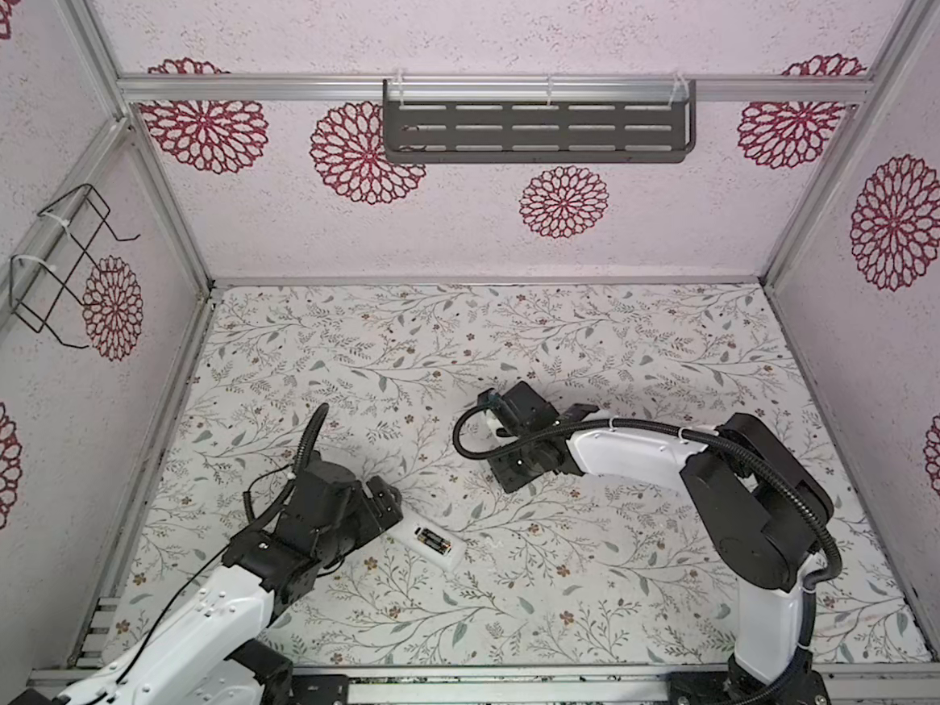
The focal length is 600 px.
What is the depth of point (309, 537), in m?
0.647
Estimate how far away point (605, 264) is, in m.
1.271
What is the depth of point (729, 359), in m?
1.113
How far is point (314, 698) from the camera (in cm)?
75.8
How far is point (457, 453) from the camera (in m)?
0.796
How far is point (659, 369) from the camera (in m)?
1.102
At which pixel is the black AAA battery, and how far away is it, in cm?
(433, 540), 87.7 cm
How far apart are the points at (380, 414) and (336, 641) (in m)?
0.362
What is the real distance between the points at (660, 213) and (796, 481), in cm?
73.9
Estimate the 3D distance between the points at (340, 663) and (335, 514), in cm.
25.8
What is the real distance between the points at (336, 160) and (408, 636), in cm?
78.0
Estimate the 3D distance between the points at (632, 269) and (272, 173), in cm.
74.2
